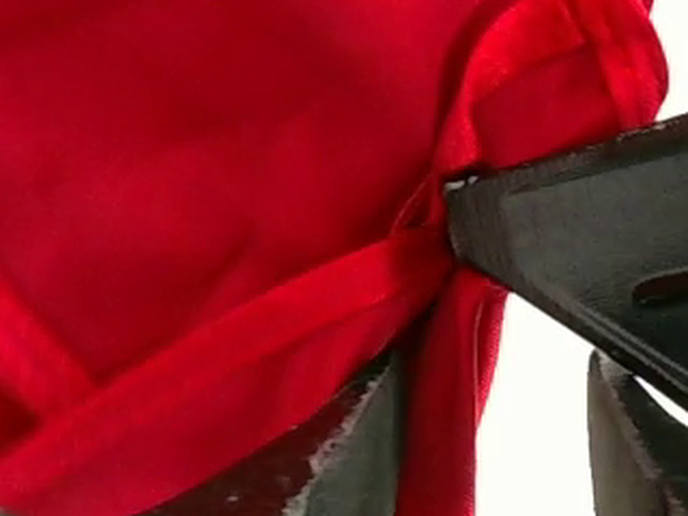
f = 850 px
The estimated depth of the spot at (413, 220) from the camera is 5.7 inches.
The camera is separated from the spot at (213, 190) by 4.8 inches.
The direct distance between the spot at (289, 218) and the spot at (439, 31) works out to 1.5 inches.
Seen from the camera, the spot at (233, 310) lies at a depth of 5.1 inches.
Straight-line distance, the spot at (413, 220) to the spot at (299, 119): 1.2 inches.
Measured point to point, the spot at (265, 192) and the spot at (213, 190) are 0.3 inches apart.
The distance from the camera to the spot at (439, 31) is 5.2 inches.
